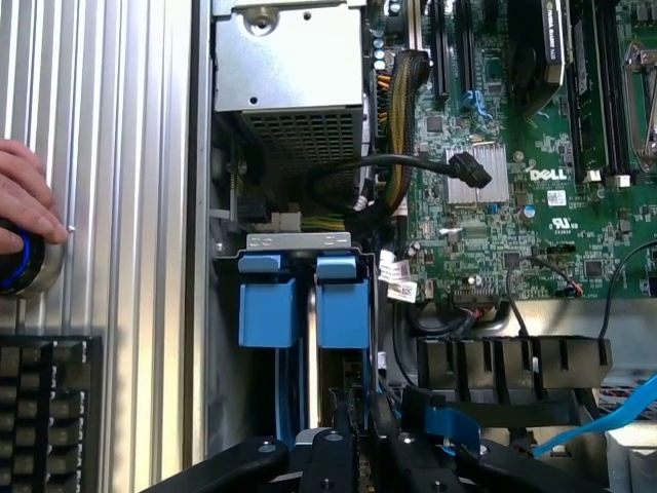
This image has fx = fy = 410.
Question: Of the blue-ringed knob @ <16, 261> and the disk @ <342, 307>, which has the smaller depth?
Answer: The disk

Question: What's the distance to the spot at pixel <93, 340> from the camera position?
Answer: Approx. 32.2 centimeters

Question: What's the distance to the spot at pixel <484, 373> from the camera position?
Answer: Approx. 22.1 centimeters

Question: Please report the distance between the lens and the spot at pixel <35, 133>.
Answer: Approx. 36.2 centimeters

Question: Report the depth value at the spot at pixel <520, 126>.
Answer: Approx. 30.9 centimeters

